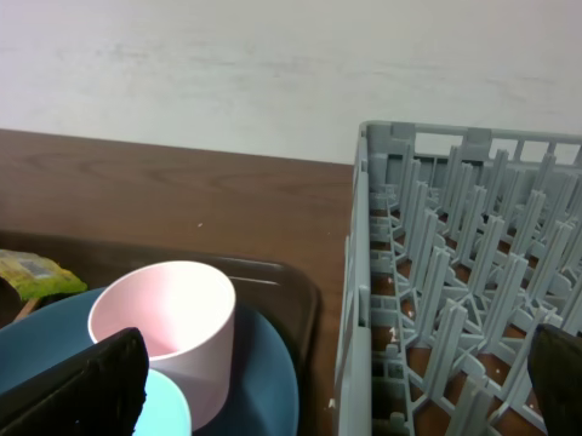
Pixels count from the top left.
How far does the TCP still need to travel forward to reach the level of the plate near 43,339? No need to be exact. Say it as you would aloud.

Twelve centimetres

left or right of the jaws: the plate near 43,339

Left

